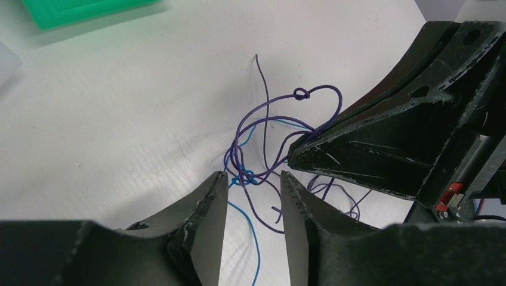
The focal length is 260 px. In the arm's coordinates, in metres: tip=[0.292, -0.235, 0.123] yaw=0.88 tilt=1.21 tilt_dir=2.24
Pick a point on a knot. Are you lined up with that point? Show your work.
Knot: pixel (299, 96)
Spot straight below the gripper: (198, 192)
Offset right in the image ≈ 0.117 m
Offset up in the image ≈ 0.122 m
Image right, in the arm's axes = (cos(yaw), sin(yaw)) = (cos(0.88), sin(0.88)) = (0.637, 0.771)
Image up, in the arm's axes = (-sin(yaw), cos(yaw)) = (-0.771, 0.637)
Move = offset right · image right + offset up · image up = 0.117 · (0.637, 0.771) + 0.122 · (-0.771, 0.637) = (-0.020, 0.168) m
Target = tip + move = (0.292, -0.235) + (-0.020, 0.168) = (0.272, -0.067) m
Length of the move = √((-0.020)² + 0.168²) = 0.169 m
Lined up (within 0.02 m)? 0.169 ≥ 0.02, so no
